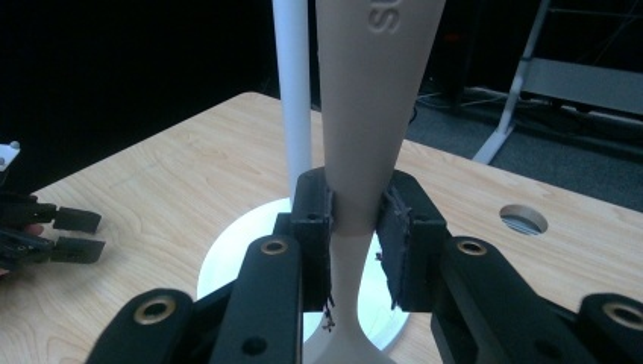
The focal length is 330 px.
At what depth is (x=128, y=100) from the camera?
1262mm

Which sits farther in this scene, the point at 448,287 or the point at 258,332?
the point at 448,287

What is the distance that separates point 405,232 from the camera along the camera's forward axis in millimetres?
75

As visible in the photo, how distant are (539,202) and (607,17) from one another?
4.934 ft

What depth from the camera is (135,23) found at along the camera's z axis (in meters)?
1.18

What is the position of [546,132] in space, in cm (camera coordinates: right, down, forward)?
(115.6, -25.0, 167.6)

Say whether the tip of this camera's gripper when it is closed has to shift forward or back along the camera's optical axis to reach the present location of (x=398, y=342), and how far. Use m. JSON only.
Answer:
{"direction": "forward", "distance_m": 0.163}

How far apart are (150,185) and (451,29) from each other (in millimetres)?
1715

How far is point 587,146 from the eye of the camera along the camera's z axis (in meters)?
1.57

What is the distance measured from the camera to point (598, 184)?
135.4 centimetres

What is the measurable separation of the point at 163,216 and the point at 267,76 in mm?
1311

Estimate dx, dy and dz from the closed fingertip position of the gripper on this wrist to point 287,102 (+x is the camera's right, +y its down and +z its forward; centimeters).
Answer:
(-3.1, -5.9, 10.6)

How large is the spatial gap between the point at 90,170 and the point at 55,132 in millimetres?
879

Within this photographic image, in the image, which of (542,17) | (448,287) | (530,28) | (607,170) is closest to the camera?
(448,287)

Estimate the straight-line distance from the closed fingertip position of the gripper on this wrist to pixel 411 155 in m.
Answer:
0.40

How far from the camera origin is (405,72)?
64 mm

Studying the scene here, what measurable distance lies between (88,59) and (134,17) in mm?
218

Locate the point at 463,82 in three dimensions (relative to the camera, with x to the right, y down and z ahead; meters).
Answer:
(0.734, -0.511, 1.694)

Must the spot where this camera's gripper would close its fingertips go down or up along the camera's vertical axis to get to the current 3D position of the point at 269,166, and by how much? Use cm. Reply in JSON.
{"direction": "up", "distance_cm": 2.9}

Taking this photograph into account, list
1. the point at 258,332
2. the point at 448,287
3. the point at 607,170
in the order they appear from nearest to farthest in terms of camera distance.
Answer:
the point at 258,332, the point at 448,287, the point at 607,170

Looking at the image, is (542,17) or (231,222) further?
(542,17)

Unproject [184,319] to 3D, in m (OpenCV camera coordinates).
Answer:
(-0.023, 0.023, 0.055)

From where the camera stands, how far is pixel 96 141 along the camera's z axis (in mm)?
1236

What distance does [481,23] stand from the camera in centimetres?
146.4

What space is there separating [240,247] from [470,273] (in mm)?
310

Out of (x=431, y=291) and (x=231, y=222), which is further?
(x=231, y=222)

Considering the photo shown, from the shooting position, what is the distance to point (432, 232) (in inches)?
2.89
